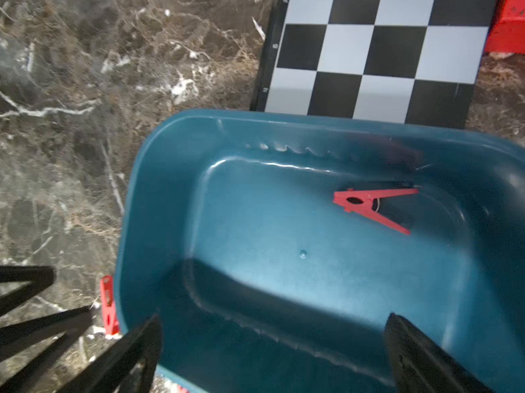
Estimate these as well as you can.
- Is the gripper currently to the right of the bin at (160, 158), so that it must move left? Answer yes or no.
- yes
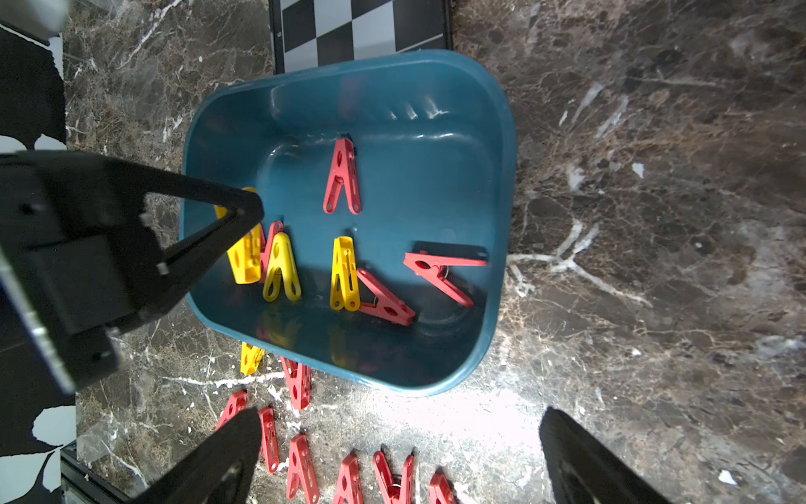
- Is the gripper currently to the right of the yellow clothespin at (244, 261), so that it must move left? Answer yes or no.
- yes
